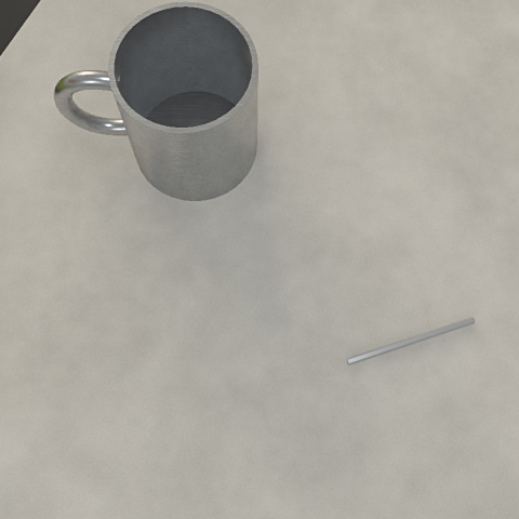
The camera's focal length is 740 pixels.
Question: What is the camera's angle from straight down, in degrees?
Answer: 17

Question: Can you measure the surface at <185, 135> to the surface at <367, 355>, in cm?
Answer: 16.0

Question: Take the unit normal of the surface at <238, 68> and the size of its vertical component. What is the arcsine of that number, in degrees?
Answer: 0

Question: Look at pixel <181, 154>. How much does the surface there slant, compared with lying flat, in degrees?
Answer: 90

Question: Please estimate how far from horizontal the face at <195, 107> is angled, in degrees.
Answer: 0

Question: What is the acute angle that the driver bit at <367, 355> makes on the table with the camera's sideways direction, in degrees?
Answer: 18

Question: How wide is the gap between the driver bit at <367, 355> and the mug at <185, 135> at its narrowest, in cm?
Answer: 12.3

